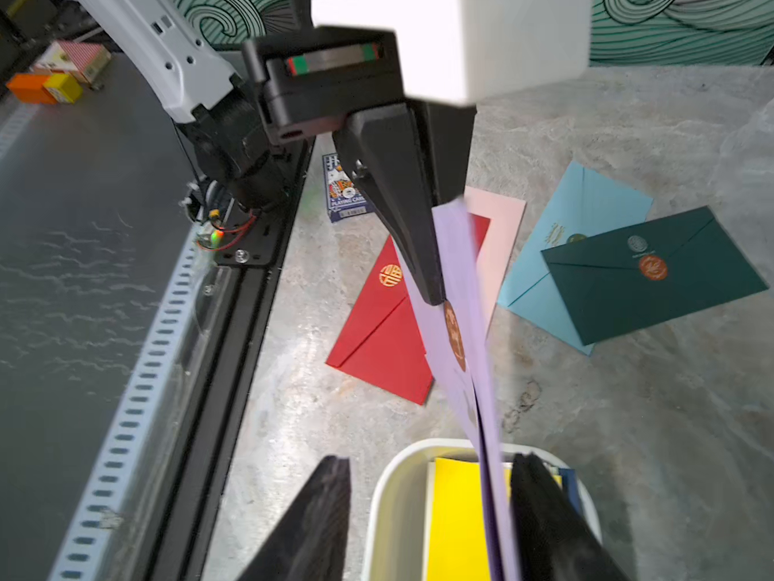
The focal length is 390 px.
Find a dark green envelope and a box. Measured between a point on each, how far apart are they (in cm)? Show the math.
Dark green envelope: at (681, 249), depth ≈ 43.3 cm
Box: at (80, 60), depth ≈ 62.9 cm
Gap in the image plane ≈ 89.5 cm
Depth gap = 62.9 − 43.3 = 19.6 cm
Distance = √(gap in the image plane² + depth gap²) = √(89.5² + 19.6²) = 91.6 cm
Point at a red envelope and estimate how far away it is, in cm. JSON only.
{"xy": [379, 345], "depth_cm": 40.4}
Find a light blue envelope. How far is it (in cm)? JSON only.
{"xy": [593, 206], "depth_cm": 46.9}
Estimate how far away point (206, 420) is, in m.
0.38
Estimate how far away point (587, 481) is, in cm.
33.9
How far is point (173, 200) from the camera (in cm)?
51.0
